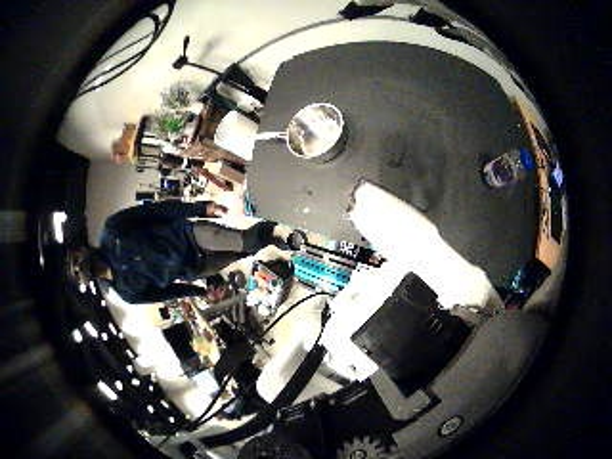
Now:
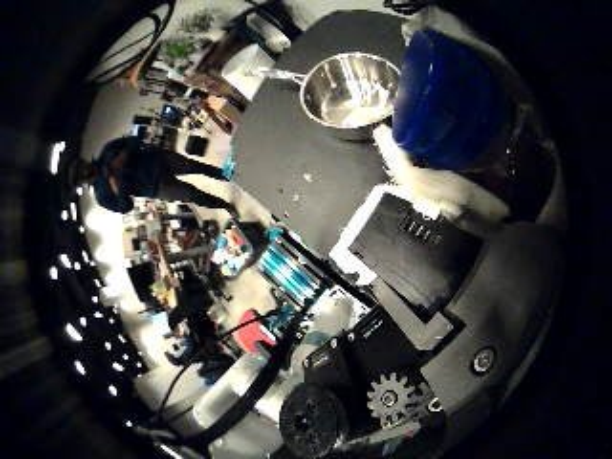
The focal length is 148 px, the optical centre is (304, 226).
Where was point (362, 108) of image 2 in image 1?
[326, 137]
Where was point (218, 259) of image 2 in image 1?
[252, 301]
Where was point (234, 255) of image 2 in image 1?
[266, 293]
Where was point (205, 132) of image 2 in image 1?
[208, 196]
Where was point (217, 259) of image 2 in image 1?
[251, 302]
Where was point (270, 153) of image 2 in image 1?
[280, 188]
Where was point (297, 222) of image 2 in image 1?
[313, 224]
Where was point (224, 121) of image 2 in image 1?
[224, 181]
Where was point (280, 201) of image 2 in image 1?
[297, 216]
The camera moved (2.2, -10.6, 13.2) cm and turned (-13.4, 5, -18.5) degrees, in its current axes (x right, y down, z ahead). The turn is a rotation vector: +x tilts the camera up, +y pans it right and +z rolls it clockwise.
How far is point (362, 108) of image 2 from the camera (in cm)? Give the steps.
Same point in image 1: (326, 137)
Lens distortion: too large to triangulate
Depth ≈ 23.9 cm
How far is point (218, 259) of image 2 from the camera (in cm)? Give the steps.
Same point in image 1: (252, 301)
Lens distortion: too large to triangulate
Depth ≈ 137.4 cm
